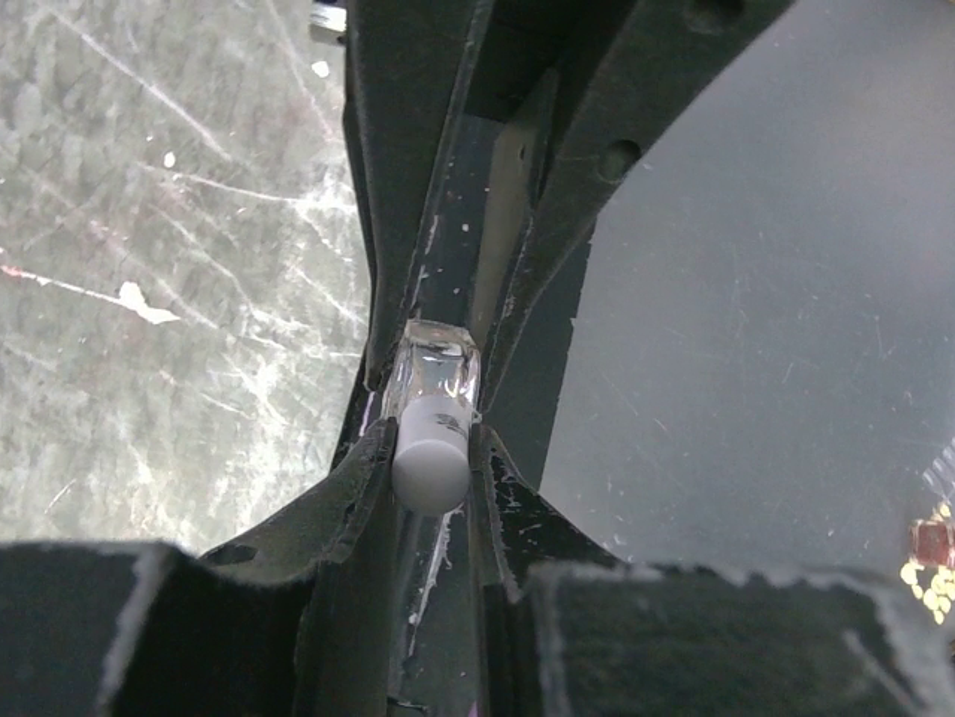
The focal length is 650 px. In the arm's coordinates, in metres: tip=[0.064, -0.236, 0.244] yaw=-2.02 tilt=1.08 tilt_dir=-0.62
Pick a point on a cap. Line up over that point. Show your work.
Cap: at (430, 466)
Spot straight below the gripper: (327, 456)
Offset right in the picture ≈ -0.010 m, ignoring height (the point only appears right of the landing spot because of the viewpoint)
Offset up in the picture ≈ -0.007 m
Picture right, in the arm's axes = (cos(yaw), sin(yaw)) = (cos(-2.02), sin(-2.02)) = (-0.434, -0.901)
Picture up, in the arm's axes = (-sin(yaw), cos(yaw)) = (0.901, -0.434)
Move = offset right × picture right + offset up × picture up = -0.010 × (-0.434, -0.901) + (-0.007) × (0.901, -0.434) = (-0.002, 0.012) m
New position = tip + move = (0.064, -0.236) + (-0.002, 0.012) = (0.062, -0.224) m
Length of the move = √((-0.002)² + 0.012²) = 0.012 m
Lined up before the move (within 0.02 m)? 0.012 < 0.02, so yes
